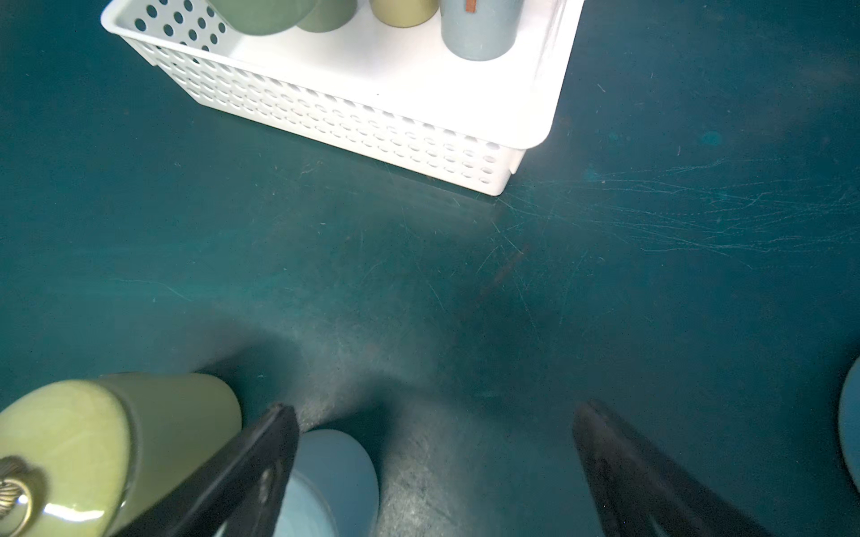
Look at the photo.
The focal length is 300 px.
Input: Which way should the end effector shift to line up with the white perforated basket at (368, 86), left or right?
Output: Left.
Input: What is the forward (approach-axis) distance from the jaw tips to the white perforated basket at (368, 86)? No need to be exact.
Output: Approximately 0.28m.
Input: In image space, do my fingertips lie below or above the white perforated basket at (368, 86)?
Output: Below.
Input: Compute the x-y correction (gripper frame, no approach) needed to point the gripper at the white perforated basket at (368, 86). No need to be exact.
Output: 0.06m to the left, 0.10m up.
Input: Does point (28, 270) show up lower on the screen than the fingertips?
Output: No.
